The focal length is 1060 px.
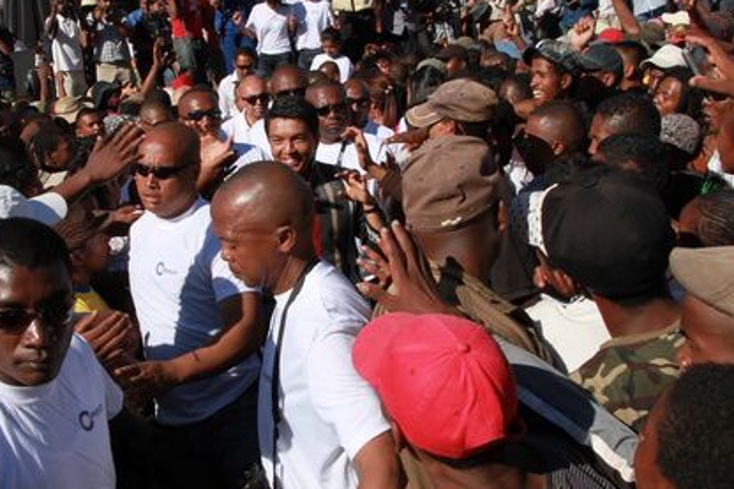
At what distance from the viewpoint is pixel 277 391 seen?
8.82 ft

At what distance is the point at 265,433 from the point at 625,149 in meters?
2.01

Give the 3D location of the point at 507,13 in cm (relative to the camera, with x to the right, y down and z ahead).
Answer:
(170, -282, 1294)

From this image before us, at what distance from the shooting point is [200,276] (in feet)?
11.7

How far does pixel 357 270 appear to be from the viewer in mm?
4304

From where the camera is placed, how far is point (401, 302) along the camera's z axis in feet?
9.04

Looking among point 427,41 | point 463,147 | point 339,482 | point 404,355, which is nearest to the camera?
point 404,355

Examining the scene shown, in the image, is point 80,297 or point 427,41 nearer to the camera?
point 80,297

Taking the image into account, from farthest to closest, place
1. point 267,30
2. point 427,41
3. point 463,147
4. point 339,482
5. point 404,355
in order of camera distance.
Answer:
point 427,41
point 267,30
point 463,147
point 339,482
point 404,355

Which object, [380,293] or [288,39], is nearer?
[380,293]

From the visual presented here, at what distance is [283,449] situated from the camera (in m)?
2.70

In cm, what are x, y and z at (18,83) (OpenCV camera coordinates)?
(-588, -271, 1738)

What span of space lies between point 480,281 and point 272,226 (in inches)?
30.4

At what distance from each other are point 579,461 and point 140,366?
1388 millimetres

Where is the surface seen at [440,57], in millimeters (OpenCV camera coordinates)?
(680, -1751, 9914)

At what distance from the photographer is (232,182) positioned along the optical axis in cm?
291

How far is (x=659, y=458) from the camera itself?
190 cm

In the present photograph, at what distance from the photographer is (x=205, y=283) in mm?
3556

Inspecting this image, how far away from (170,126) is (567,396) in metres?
1.96

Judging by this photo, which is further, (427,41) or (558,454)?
(427,41)

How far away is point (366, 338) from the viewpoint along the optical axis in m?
2.25

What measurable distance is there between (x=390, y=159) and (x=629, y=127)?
1.19 meters

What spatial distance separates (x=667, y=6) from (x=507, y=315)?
11930mm
